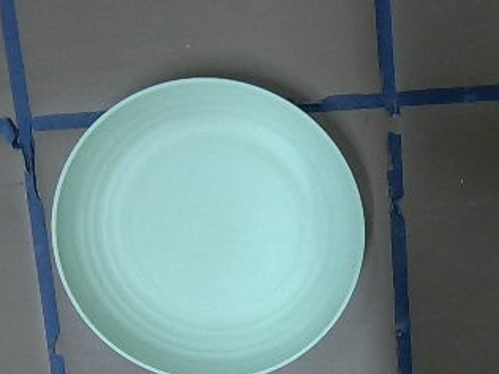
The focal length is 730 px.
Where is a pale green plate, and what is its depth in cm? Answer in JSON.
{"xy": [209, 228], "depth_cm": 48.9}
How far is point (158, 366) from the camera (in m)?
0.48
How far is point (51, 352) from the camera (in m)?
0.51
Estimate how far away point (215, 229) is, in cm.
48.9
